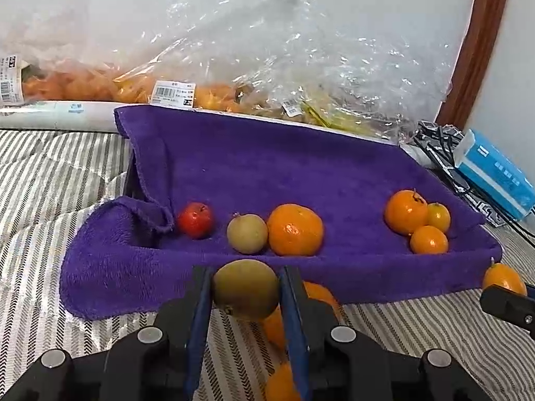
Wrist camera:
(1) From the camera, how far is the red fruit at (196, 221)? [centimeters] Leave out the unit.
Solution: 21.2
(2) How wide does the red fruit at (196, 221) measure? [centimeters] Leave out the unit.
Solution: 2.4
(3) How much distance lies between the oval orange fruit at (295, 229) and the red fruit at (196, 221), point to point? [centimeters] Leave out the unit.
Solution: 6.6
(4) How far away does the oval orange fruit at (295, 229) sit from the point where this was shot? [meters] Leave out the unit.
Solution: 0.212
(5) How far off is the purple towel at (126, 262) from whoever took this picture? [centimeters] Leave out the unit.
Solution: 15.1
